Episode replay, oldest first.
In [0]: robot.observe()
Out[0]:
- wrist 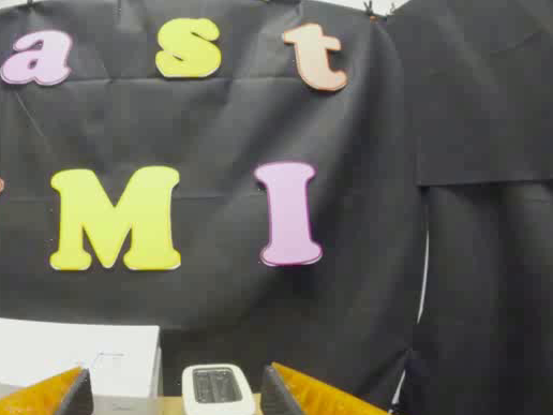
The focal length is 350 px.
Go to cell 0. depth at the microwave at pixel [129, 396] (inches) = 14.6
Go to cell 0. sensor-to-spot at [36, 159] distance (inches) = 30.6
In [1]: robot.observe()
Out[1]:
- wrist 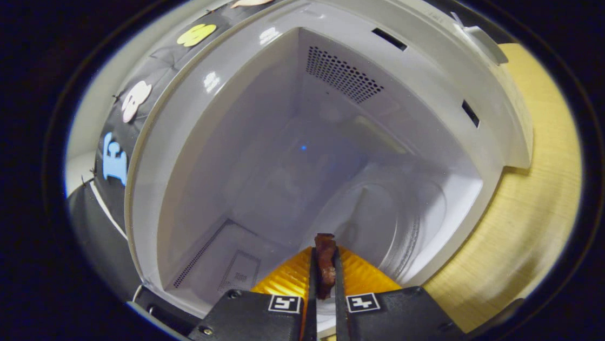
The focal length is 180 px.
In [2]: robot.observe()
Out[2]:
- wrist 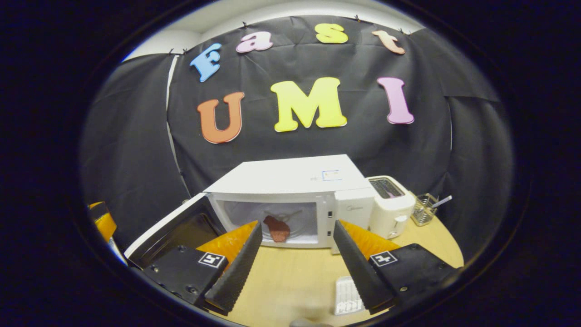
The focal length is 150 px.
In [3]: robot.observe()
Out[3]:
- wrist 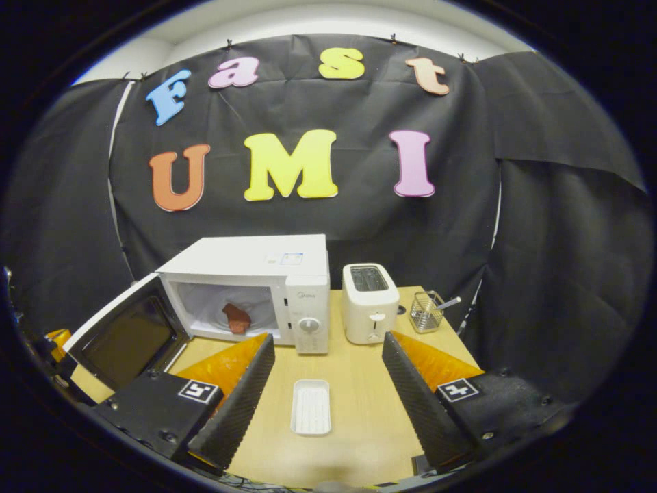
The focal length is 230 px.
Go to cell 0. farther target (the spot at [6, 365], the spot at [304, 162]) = spot at [304, 162]
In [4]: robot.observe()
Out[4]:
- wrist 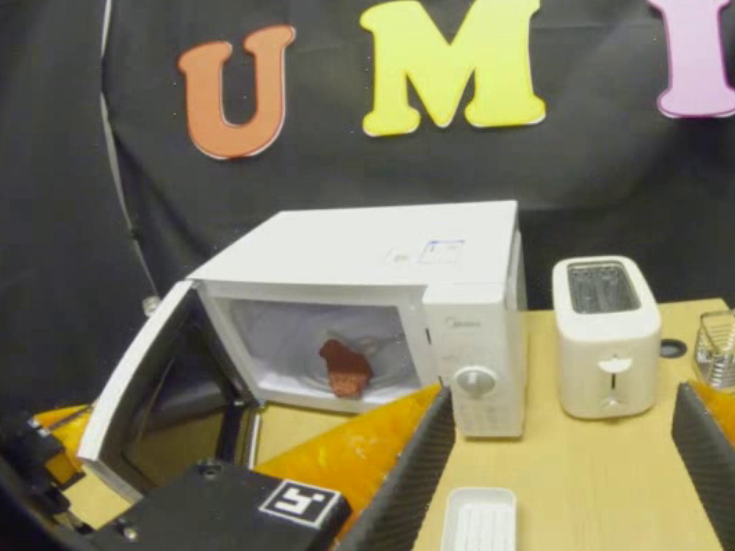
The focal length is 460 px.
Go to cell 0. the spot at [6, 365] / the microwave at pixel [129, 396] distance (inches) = 8.7
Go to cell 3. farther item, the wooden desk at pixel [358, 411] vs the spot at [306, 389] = spot at [306, 389]
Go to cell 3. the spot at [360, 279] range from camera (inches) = 22.9
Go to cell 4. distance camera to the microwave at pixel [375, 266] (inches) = 19.8
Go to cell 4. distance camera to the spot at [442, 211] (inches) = 25.6
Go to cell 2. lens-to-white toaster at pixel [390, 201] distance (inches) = 13.0
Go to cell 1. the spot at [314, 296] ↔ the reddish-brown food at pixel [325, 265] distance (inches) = 1.4
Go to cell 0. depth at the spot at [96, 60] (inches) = 33.5
